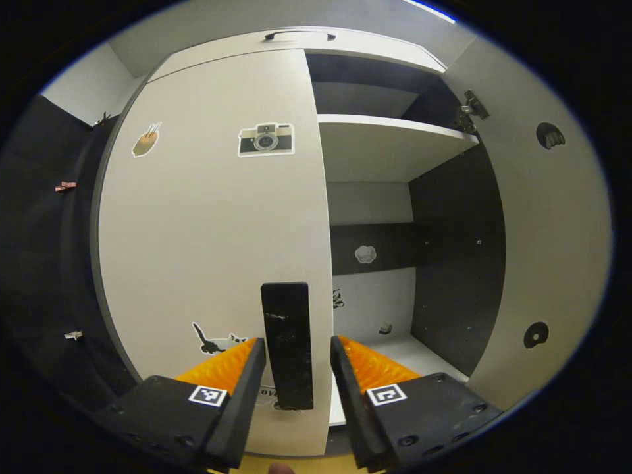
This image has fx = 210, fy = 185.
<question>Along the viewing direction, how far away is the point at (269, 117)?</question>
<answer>165 millimeters.</answer>
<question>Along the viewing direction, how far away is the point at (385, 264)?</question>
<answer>469 millimeters.</answer>
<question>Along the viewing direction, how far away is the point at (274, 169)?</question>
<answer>164 millimeters.</answer>
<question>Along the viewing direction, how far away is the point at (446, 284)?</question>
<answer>348 millimeters.</answer>
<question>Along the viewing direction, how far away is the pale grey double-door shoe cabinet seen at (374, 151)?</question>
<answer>299 millimeters.</answer>
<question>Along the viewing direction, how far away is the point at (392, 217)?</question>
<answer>471 millimeters.</answer>
